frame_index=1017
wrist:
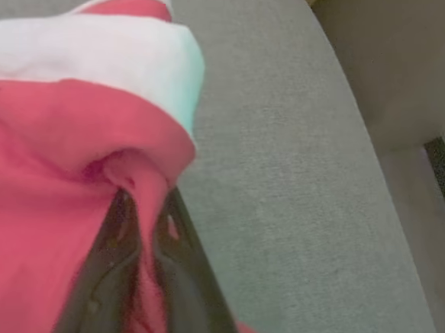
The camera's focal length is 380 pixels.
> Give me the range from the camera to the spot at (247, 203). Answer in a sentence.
The spot at (247, 203) lies at roughly 22.0cm from the camera.
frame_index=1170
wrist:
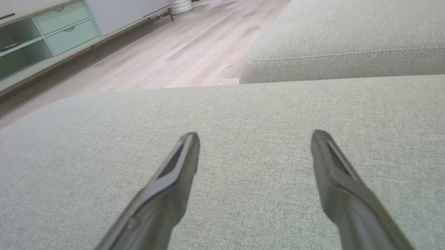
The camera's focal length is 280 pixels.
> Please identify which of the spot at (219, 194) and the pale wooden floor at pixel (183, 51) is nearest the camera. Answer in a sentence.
The spot at (219, 194) and the pale wooden floor at pixel (183, 51) differ in depth, and the closer of them is the spot at (219, 194).
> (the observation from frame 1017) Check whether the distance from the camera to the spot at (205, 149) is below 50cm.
Yes
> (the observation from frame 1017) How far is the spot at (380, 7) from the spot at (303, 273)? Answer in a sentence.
Measured point to point, the spot at (380, 7) and the spot at (303, 273) are 38.3cm apart.
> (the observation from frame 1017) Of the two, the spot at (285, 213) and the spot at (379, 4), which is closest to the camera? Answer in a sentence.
The nearer to the camera, of the spot at (285, 213) and the spot at (379, 4), is the spot at (285, 213).
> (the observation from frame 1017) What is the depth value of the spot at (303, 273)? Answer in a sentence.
The spot at (303, 273) appears at a camera distance of 22.0cm.
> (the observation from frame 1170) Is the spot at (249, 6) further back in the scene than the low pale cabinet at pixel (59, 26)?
Yes
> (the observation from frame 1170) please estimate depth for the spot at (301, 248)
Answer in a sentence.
Measured from the camera, the spot at (301, 248) is 16.0cm away.
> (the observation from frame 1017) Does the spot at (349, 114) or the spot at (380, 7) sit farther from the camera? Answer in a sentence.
In terms of distance to the camera, between the spot at (349, 114) and the spot at (380, 7) the larger belongs to the spot at (380, 7).
